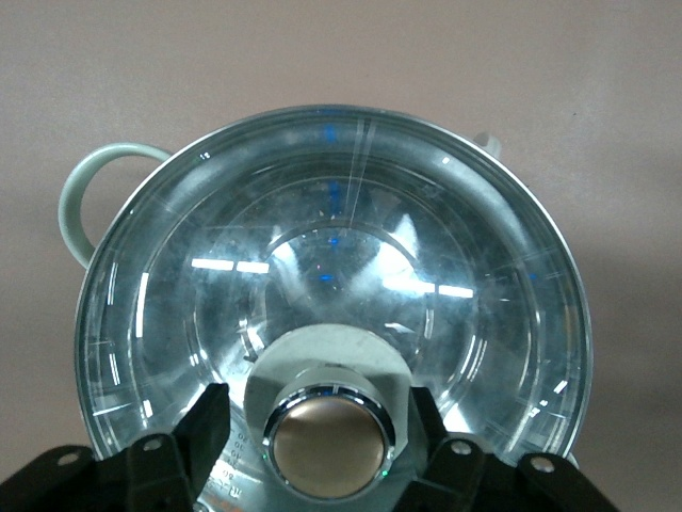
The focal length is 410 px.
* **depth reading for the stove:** no stove in this image
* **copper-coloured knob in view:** 1
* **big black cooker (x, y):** not in view
